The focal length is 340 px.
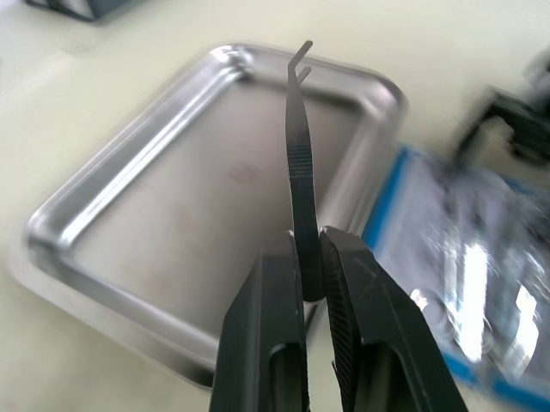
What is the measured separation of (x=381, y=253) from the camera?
237 millimetres

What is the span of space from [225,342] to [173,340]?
157mm

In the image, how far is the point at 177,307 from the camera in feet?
0.72

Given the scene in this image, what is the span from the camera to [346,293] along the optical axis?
0.221 feet

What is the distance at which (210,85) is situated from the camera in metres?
0.35

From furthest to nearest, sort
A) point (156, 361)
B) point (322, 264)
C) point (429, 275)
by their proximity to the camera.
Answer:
point (429, 275) > point (156, 361) > point (322, 264)

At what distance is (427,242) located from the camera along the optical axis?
9.53 inches

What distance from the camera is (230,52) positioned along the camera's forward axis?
0.35 metres

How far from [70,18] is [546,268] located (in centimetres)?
63.2

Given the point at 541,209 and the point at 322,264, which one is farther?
the point at 541,209

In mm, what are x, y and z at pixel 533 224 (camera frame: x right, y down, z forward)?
(190, 14, 245)

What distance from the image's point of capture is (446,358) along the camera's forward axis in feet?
0.64

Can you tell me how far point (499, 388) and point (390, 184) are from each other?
14.8cm

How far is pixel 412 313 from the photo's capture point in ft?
0.21

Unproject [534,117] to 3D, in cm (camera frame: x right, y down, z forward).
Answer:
(19.2, -6.6, 24.7)

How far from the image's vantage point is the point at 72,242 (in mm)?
244

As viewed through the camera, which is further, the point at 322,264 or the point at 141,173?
the point at 141,173

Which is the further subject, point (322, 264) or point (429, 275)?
point (429, 275)

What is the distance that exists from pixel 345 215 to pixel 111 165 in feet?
0.64

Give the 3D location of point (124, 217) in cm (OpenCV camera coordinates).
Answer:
(-11.7, 0.9, 26.2)

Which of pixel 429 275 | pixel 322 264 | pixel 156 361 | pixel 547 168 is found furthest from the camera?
pixel 547 168

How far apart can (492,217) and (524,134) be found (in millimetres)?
70

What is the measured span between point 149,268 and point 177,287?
2.8cm
